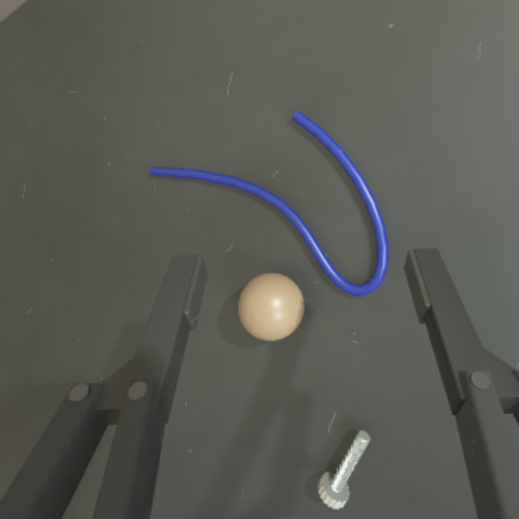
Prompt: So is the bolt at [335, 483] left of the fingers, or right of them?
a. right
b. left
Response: a. right

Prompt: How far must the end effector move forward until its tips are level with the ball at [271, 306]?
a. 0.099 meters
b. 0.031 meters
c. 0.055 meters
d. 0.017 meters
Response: b. 0.031 meters

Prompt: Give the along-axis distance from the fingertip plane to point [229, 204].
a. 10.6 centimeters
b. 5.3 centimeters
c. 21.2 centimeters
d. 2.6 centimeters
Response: a. 10.6 centimeters

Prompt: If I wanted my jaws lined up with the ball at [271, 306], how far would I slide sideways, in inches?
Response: 0.7 inches left

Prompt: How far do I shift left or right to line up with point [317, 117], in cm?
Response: 1.0 centimeters right

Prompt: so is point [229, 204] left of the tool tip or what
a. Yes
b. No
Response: a. Yes

